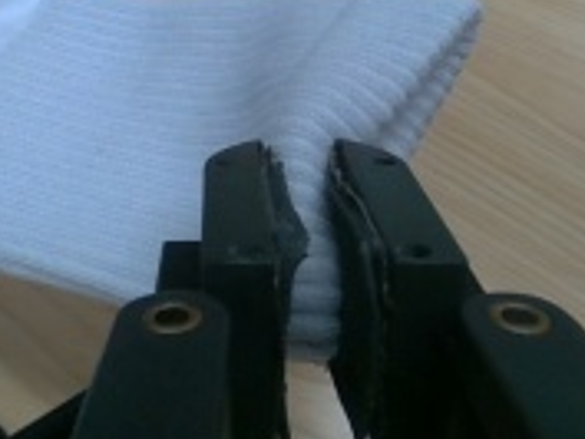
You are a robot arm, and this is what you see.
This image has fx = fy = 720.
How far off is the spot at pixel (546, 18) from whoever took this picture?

8.9 in.

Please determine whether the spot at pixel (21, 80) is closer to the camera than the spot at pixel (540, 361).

No.

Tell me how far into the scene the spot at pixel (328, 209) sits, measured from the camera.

3.8 in.

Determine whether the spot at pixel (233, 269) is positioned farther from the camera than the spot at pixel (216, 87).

No.

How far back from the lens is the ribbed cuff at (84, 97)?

5.7 in.

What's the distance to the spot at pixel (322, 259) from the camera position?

3.7 in.

